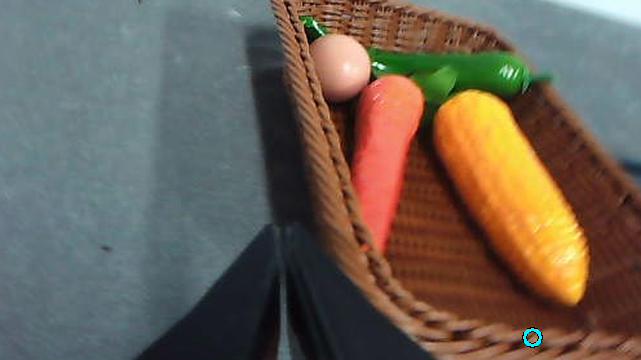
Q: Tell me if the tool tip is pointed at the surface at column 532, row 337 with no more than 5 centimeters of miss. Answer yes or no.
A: No.
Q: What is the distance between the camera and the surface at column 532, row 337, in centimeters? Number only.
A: 20.7
